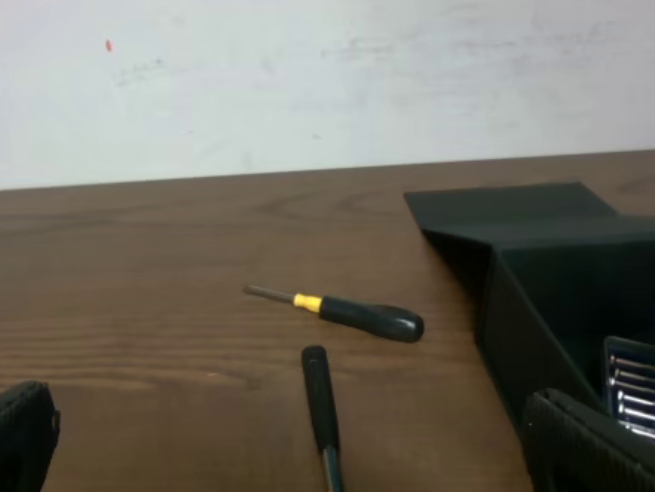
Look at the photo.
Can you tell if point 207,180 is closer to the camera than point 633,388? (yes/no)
no

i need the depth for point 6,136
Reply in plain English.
In camera coordinates, point 6,136 has a depth of 56.4 centimeters.

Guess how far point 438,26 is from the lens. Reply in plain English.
The image puts point 438,26 at a depth of 54.3 centimeters.

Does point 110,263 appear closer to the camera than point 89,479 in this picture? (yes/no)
no

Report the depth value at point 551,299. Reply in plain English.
Seen from the camera, point 551,299 lies at a depth of 33.2 centimeters.

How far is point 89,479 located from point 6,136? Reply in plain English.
The direct distance between point 89,479 and point 6,136 works out to 48.2 centimeters.

